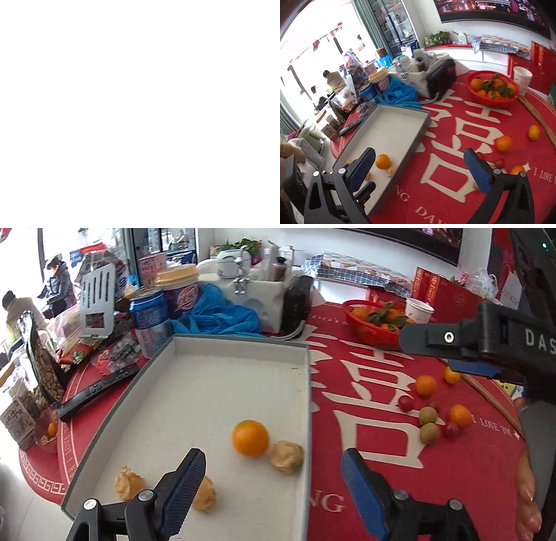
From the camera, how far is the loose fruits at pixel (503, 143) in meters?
Around 0.152 meters.
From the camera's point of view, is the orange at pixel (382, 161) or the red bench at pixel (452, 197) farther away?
The orange.
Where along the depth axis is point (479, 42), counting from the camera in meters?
Around 0.942 meters.
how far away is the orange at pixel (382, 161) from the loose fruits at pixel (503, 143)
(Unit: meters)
Around 0.252 meters.
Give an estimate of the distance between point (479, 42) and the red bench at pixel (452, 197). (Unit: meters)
Around 1.541 meters.
